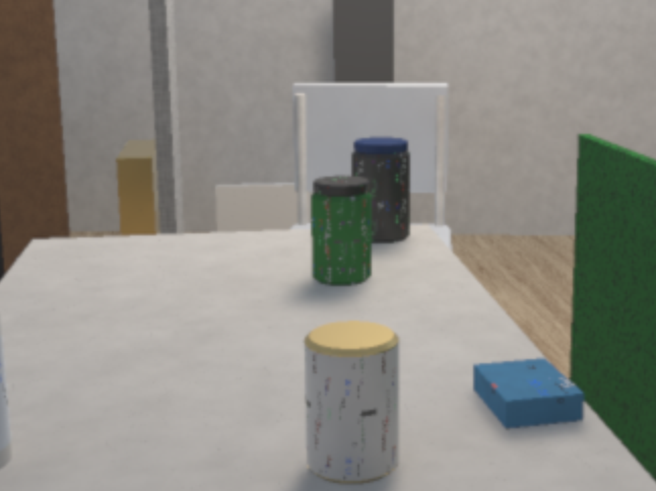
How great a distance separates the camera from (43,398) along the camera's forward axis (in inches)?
38.24

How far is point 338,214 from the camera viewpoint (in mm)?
1282

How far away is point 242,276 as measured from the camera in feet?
4.472

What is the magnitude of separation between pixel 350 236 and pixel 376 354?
53.6cm

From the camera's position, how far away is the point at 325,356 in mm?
764

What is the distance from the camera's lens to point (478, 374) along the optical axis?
3.094 ft

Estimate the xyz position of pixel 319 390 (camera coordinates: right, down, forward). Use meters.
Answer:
(-0.005, 0.110, 0.775)

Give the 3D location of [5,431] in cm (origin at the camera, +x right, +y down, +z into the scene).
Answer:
(-25.6, 14.8, 83.4)

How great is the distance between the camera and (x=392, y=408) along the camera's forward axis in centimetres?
78.6

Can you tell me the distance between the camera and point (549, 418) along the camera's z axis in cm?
88.0

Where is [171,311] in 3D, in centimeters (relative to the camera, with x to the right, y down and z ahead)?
(-18.4, 7.8, 122.3)

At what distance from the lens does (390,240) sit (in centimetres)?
152.0

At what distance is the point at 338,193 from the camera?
1.279m
